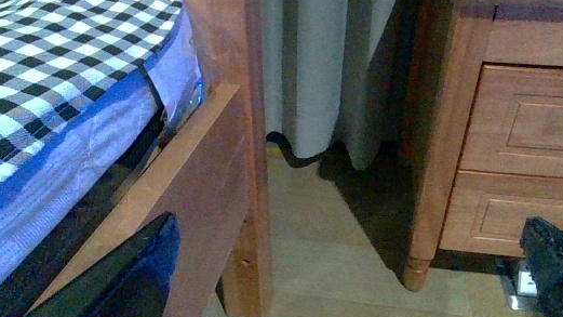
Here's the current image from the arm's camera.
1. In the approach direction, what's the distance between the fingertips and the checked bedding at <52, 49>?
About 17.4cm.
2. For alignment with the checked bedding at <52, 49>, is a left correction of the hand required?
Yes
